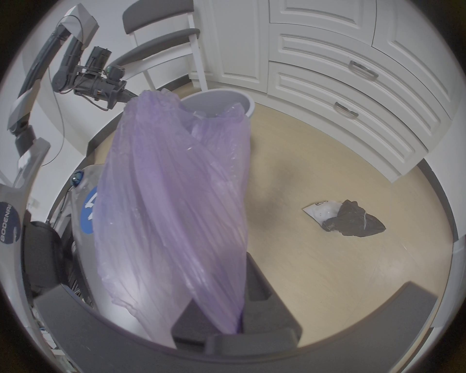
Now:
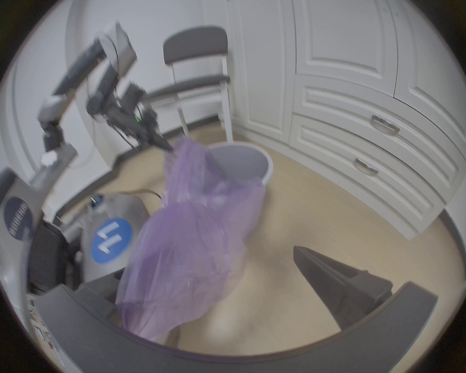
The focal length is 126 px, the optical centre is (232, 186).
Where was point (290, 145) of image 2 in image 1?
[269, 93]
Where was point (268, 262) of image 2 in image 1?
[261, 203]
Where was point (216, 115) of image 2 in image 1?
[187, 76]
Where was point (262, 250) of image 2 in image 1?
[254, 193]
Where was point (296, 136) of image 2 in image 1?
[274, 84]
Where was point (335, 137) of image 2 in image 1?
[313, 82]
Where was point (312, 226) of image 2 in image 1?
[298, 167]
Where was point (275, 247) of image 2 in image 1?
[265, 189]
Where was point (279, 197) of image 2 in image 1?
[263, 143]
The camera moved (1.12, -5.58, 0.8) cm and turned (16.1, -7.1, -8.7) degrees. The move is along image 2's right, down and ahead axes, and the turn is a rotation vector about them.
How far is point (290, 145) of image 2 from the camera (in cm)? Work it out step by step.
In image 1: (269, 93)
Lens distortion: too large to triangulate
Depth by eye: about 64.4 cm
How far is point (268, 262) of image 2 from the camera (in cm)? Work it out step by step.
In image 1: (261, 203)
Lens distortion: too large to triangulate
Depth by eye: about 33.7 cm
